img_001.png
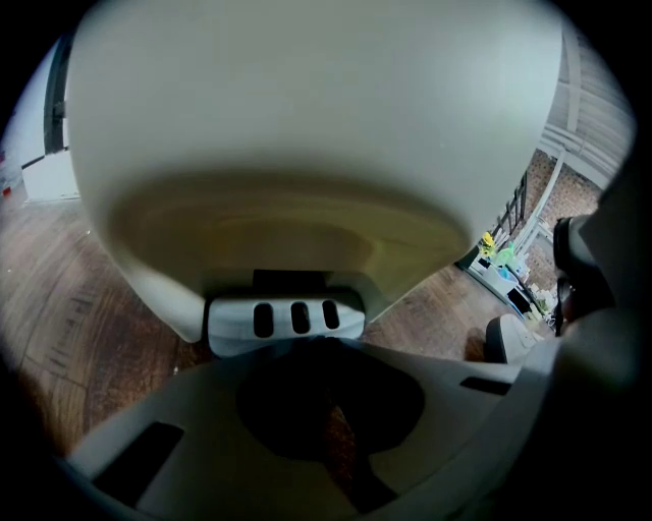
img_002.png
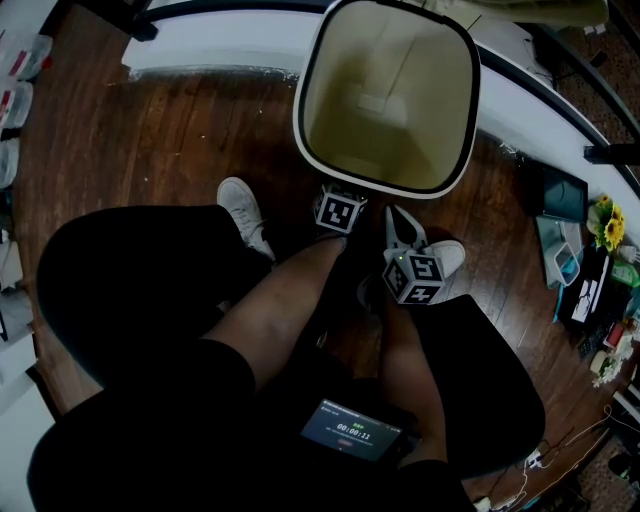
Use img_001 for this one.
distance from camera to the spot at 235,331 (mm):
97
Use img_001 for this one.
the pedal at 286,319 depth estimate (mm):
104
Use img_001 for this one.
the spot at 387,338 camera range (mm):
162
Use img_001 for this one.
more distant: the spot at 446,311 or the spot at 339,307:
spot at 446,311
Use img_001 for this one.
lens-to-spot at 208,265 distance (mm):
88
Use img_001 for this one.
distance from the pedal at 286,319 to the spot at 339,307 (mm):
40
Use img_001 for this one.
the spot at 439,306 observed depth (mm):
250
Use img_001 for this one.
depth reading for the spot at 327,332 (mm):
106
